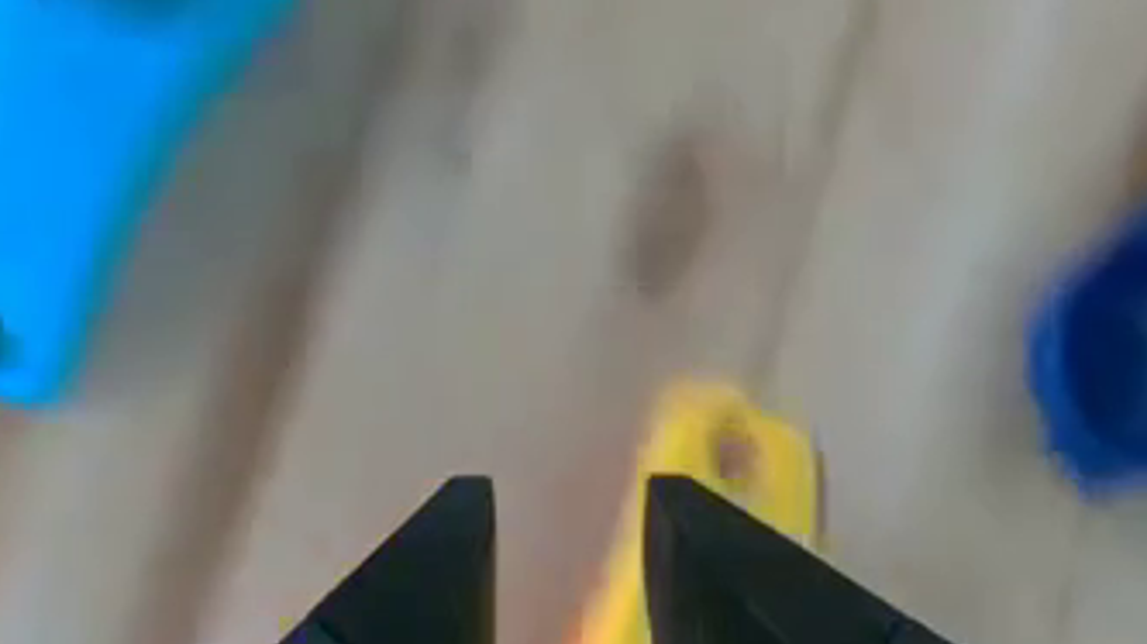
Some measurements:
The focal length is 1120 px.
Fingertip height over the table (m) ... 0.125
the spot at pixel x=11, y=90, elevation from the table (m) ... 0.024
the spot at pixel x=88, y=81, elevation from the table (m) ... 0.025
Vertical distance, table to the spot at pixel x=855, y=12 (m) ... 0.000
